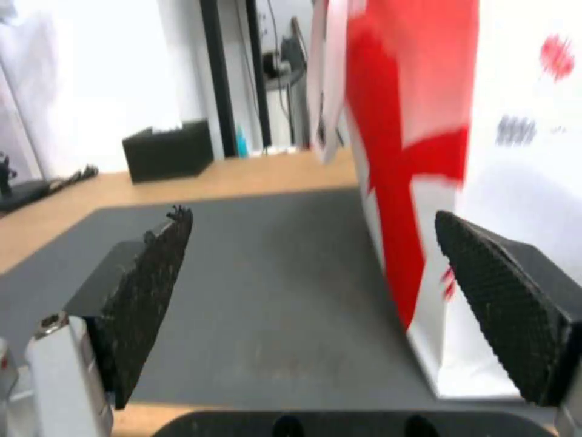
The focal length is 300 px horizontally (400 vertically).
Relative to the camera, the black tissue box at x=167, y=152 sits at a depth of 30.5 inches.
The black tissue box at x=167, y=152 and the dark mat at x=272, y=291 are 21.0 inches apart.
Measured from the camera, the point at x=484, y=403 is 9.1 inches away.
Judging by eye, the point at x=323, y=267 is 15.9 inches from the camera.
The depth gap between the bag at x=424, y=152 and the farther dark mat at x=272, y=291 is 6.8 inches.
